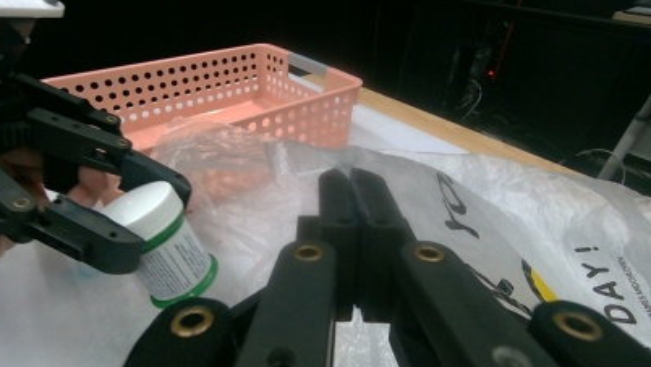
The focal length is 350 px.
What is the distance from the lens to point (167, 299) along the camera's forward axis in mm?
175

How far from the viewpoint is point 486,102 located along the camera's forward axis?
74.02 inches

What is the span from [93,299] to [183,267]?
0.426 feet

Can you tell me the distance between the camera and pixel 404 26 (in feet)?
4.29

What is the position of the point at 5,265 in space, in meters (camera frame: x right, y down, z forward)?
(-0.251, 0.065, 0.269)

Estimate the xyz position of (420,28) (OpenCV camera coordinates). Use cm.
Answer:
(35.5, -58.4, 132.9)

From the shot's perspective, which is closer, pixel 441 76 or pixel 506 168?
pixel 506 168

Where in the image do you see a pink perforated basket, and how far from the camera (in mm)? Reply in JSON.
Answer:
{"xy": [302, 107], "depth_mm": 356}

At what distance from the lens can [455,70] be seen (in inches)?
69.62

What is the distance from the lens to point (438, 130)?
0.51 metres

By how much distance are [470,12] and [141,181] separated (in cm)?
109.6

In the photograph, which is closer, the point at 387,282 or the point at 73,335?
the point at 387,282

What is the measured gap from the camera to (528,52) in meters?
1.66

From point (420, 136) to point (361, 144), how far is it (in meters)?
0.09

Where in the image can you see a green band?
[167, 236]

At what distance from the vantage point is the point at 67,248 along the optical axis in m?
0.14

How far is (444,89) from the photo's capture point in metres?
1.66

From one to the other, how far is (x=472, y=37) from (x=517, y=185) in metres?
1.76

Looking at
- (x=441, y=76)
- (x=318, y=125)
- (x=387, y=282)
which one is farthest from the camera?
(x=441, y=76)

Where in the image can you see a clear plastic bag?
[502,212]
